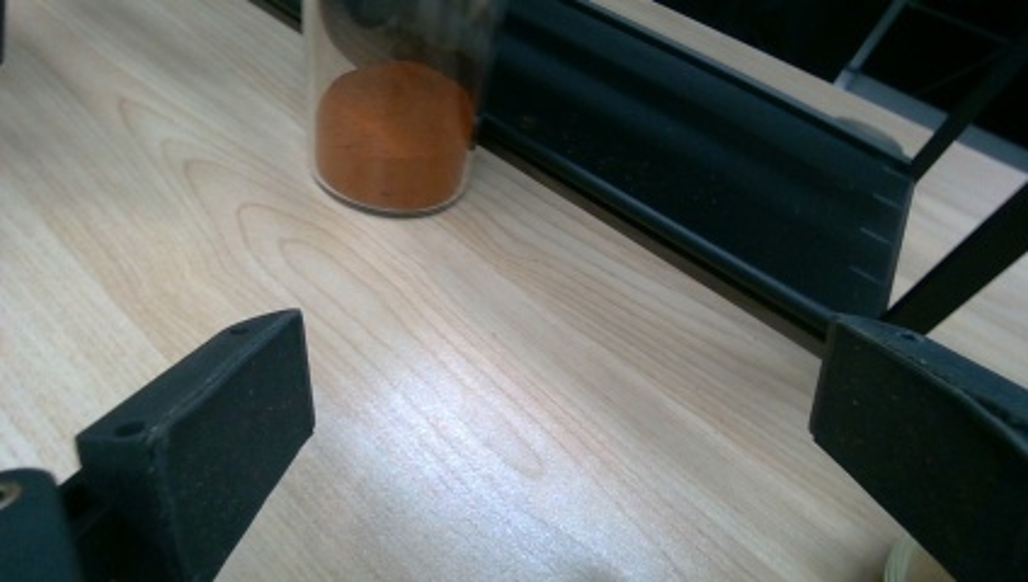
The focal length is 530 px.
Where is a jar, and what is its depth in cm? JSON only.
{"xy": [398, 52], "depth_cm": 20.8}
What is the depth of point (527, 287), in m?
0.242
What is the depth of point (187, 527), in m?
0.059
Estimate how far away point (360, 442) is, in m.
0.176
